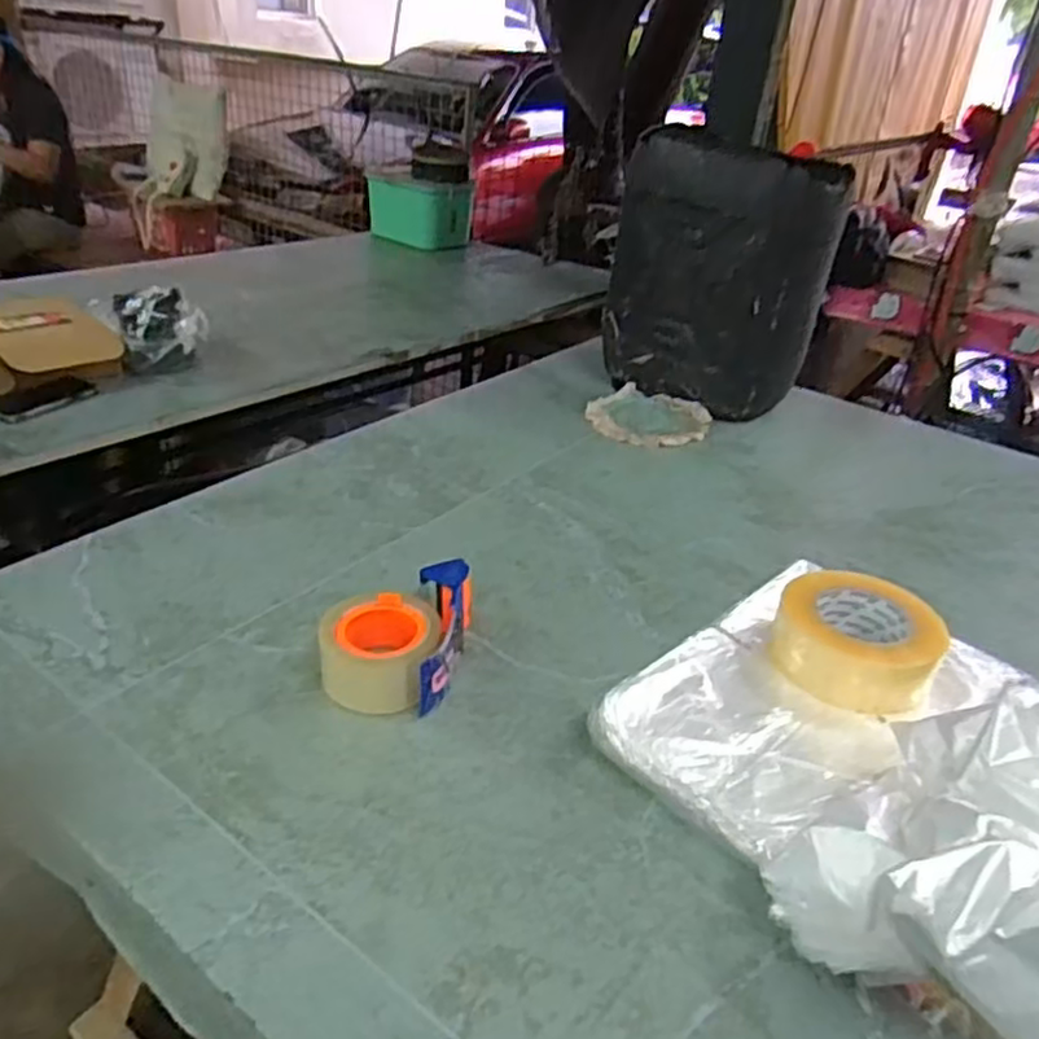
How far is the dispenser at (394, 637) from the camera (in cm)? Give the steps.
Edges: (423, 567), (423, 716)
Physical size ≈ 12.7 cm
Size in pixels = 716 − 567 = 149 px
Focal length ≈ 820 px
Depth = focal length × physical size / size in pixels = 820 × 12.7 / 149 = 69.9 cm
